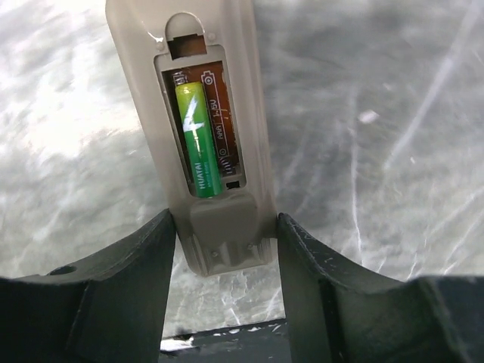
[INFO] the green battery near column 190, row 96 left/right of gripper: left
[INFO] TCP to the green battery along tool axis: 1.0 centimeters
